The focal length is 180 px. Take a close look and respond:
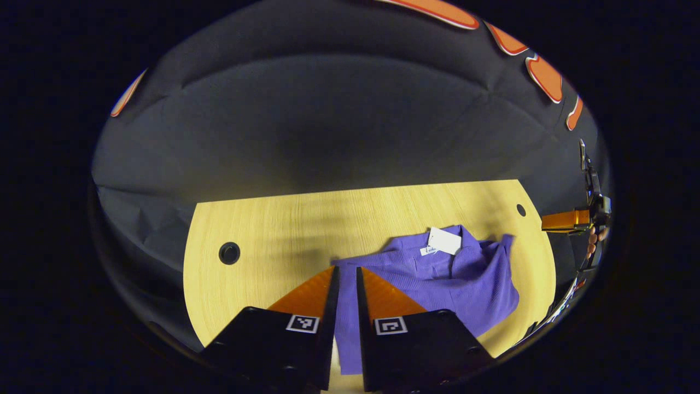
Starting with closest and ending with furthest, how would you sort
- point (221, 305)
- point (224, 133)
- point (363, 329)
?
point (363, 329) < point (224, 133) < point (221, 305)

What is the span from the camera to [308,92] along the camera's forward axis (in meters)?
0.143

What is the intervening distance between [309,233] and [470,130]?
0.366 metres

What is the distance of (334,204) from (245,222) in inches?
8.14

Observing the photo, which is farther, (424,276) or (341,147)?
(424,276)

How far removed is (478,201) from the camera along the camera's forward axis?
1.336 ft

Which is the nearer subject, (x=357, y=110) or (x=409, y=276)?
(x=357, y=110)

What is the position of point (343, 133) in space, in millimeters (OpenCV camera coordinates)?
(-8, -101, 211)

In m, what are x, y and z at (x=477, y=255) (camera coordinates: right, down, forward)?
(0.287, 0.134, 0.299)

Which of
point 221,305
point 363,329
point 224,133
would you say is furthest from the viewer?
point 221,305

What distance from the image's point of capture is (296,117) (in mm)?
173

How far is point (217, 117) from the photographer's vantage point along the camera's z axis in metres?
0.138

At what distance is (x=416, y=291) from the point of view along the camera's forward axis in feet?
0.866

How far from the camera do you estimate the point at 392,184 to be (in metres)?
0.395

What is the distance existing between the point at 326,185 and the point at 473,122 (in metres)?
0.302

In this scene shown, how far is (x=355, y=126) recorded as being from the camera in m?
0.201

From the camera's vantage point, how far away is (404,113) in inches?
7.19

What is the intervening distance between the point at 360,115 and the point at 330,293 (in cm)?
20.5

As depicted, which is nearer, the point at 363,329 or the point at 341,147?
the point at 363,329

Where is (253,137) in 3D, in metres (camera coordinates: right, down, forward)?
(-0.124, -0.095, 0.188)

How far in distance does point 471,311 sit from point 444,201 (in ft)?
1.029

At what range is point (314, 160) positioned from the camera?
26.0cm

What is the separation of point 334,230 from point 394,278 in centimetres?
15.7
